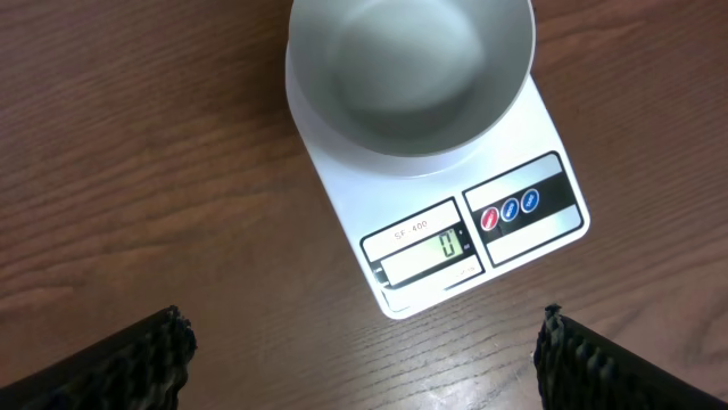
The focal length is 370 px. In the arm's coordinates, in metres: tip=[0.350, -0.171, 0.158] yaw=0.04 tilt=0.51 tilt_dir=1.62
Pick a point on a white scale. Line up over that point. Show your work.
White scale: at (453, 215)
Going straight down, the gripper lands at: (366, 268)
Offset right in the picture: about 0.056 m
Offset up in the picture: about 0.035 m
Picture right, in the arm's axes = (cos(yaw), sin(yaw)) = (cos(0.04), sin(0.04)) = (0.999, 0.040)
Picture up, in the arm's axes = (-sin(yaw), cos(yaw)) = (-0.040, 0.999)
Move = offset right * picture right + offset up * picture up = 0.056 * (0.999, 0.040) + 0.035 * (-0.040, 0.999) = (0.055, 0.037) m
New position = tip + move = (0.350, -0.171) + (0.055, 0.037) = (0.405, -0.134) m
Length of the move = sqrt(0.055^2 + 0.037^2) = 0.066 m
Lined up before moving (within 0.02 m)? 0.066 >= 0.02, so no
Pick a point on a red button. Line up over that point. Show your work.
Red button: at (489, 221)
Going straight down, the gripper lands at: (366, 268)
Offset right in the picture: about 0.080 m
Offset up in the picture: about 0.031 m
Picture right, in the arm's axes = (cos(yaw), sin(yaw)) = (cos(0.04), sin(0.04)) = (0.999, 0.040)
Picture up, in the arm's axes = (-sin(yaw), cos(yaw)) = (-0.040, 0.999)
Move = offset right * picture right + offset up * picture up = 0.080 * (0.999, 0.040) + 0.031 * (-0.040, 0.999) = (0.079, 0.034) m
New position = tip + move = (0.350, -0.171) + (0.079, 0.034) = (0.429, -0.137) m
Length of the move = sqrt(0.079^2 + 0.034^2) = 0.086 m
Lined up before moving (within 0.02 m)? 0.086 >= 0.02, so no
